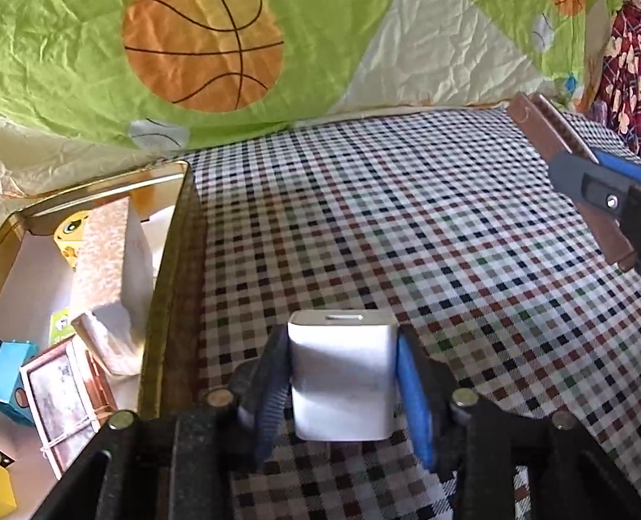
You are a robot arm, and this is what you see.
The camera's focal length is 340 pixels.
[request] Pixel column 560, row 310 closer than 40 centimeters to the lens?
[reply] yes
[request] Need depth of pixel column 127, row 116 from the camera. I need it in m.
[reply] approximately 0.277 meters
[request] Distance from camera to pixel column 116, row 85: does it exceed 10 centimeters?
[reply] yes
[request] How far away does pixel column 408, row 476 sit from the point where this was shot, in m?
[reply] approximately 0.115 meters
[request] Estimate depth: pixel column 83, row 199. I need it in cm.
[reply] approximately 22.9 centimeters
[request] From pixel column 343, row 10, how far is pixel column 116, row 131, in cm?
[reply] approximately 26.6 centimeters
